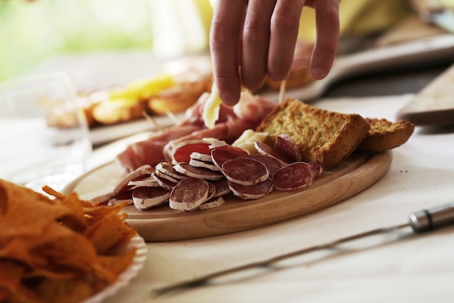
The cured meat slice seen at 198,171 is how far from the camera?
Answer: 72.7 cm
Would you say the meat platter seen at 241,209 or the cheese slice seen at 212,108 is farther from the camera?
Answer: The cheese slice
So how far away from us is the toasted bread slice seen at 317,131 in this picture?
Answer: 78.8 cm
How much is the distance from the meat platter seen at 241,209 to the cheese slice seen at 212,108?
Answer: 18.7 cm
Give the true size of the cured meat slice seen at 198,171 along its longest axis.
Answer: 4.0 cm
